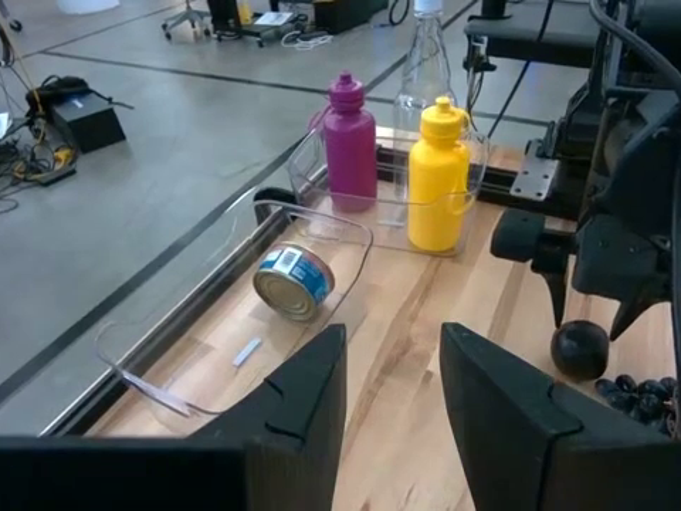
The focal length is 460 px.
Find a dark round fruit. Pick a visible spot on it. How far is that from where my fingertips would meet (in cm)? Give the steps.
Where the fingertips would meet: pixel (396, 340), depth: about 11.0 cm
Dark round fruit: pixel (579, 348), depth: about 43.2 cm
Ahead = object depth - fingertip depth = 43.2 - 11.0 = 32.2 cm
Right of the fingertips: about 20.3 cm
Down from the fingertips: about 6.5 cm
Straight-line distance = sqrt(ahead^2 + right^2 + down^2) = sqrt(32.2^2 + 20.3^2 + 6.5^2) = 38.6 cm
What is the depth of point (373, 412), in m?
0.443
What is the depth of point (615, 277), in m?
0.314
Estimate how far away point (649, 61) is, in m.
0.269
